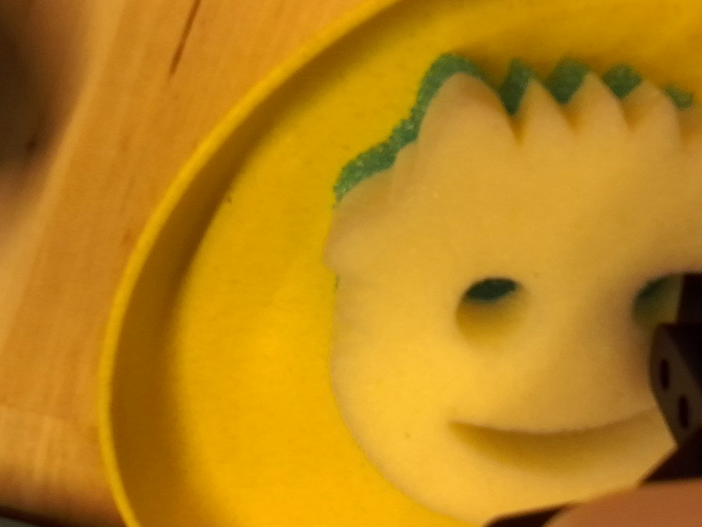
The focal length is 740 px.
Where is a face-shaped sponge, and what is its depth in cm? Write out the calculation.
Pixel: (549, 363)
Edges: (396, 487), (656, 86)
Apparent size = √((656 - 396)² + (487 - 86)²) = 478 px
Physical size ≈ 9.8 cm
Distance = focal length · physical size / apparent size = 740 · 9.8 / 478 = 15.2 cm
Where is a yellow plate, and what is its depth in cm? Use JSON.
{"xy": [201, 419], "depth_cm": 19.7}
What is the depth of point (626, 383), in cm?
16.0
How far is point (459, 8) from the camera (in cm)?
14.9
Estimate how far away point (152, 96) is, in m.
0.150
